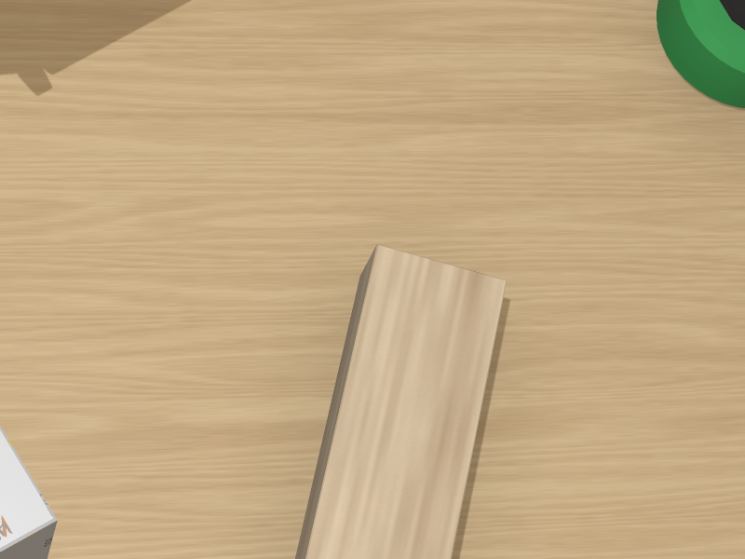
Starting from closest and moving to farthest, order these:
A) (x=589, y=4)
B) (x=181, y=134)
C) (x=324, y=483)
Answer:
(x=324, y=483) → (x=181, y=134) → (x=589, y=4)

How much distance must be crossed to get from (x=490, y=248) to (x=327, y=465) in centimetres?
13.1

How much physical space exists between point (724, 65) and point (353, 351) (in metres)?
0.206

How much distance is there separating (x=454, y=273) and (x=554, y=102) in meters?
0.112

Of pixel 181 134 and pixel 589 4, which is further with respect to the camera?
pixel 589 4

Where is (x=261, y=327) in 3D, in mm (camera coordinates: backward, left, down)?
(-834, 42, 18)

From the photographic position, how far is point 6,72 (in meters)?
0.852

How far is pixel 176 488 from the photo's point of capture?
0.804 m

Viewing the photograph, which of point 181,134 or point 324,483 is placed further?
point 181,134

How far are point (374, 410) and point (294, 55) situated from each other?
166 mm

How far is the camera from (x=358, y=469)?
78.6 cm

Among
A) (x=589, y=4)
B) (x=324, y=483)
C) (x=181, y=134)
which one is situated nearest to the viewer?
(x=324, y=483)

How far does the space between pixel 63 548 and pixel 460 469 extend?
146mm

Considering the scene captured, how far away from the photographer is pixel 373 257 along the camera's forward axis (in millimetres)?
819

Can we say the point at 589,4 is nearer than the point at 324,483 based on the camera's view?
No

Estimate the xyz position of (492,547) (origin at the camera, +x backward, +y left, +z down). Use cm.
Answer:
(-82.0, -4.5, 10.0)

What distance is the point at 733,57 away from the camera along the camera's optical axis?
88.3 centimetres

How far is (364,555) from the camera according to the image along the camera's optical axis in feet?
2.539

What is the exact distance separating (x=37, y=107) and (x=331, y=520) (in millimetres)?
205

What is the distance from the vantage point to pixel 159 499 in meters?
0.801

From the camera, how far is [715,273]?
88.3cm

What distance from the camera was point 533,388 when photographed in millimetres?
848

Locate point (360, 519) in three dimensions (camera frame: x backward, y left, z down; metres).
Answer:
(-0.779, 0.004, 0.085)
